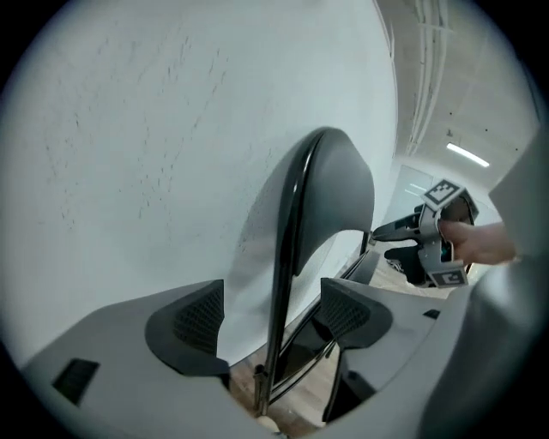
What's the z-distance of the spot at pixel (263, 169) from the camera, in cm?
13.2
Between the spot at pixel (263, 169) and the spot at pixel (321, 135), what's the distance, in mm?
83
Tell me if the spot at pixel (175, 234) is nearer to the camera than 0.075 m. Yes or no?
No
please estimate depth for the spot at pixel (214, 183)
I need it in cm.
10.5
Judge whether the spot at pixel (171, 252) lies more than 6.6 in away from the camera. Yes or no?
No
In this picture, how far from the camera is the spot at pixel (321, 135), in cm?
13.7
